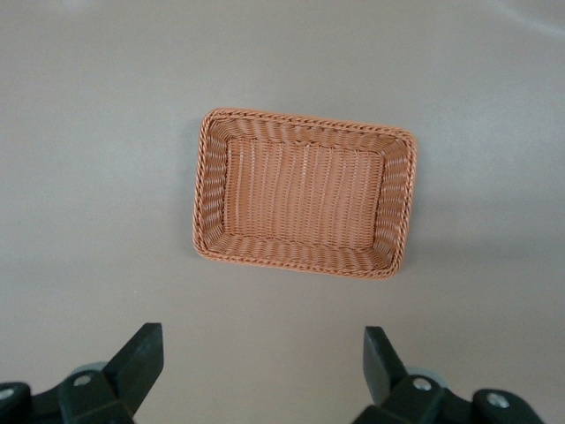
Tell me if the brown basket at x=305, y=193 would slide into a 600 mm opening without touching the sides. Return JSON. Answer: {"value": true}
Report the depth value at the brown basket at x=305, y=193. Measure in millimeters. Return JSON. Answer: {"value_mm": 603}
